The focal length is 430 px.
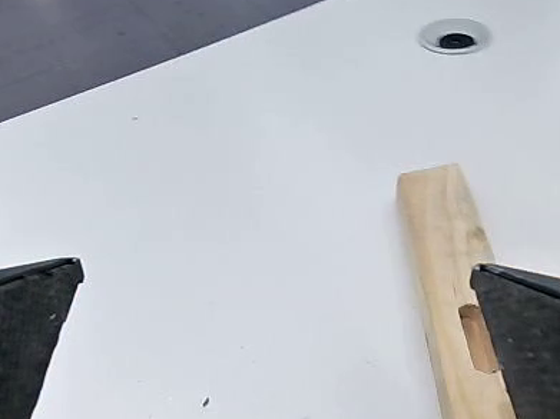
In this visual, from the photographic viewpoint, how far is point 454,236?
0.21 metres

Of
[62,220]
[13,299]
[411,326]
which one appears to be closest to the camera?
[13,299]

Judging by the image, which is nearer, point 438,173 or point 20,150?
point 438,173

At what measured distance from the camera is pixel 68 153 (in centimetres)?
35.2

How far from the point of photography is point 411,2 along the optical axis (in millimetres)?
455

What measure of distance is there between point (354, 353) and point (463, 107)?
0.701 feet

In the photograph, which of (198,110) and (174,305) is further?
(198,110)

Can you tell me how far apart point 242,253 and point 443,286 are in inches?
4.47

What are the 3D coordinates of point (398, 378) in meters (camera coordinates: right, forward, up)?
(0.054, 0.190, -0.077)

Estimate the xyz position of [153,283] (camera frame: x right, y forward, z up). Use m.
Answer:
(-0.073, 0.249, -0.043)

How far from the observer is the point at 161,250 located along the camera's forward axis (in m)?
0.27

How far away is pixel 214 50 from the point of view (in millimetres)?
437

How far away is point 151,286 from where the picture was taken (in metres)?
0.25

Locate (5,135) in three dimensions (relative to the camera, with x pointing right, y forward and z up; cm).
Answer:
(-23.2, 38.0, 6.2)

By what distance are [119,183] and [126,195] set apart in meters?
0.02

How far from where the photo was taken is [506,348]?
8.7 centimetres

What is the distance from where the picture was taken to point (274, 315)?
22.1cm

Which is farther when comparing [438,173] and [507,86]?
[507,86]

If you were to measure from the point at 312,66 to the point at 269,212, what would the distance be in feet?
0.59

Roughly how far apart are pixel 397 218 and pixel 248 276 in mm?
94

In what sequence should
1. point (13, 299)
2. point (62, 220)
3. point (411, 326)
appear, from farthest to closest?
1. point (62, 220)
2. point (411, 326)
3. point (13, 299)

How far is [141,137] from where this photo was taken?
354 mm

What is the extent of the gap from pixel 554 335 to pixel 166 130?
1.077 ft
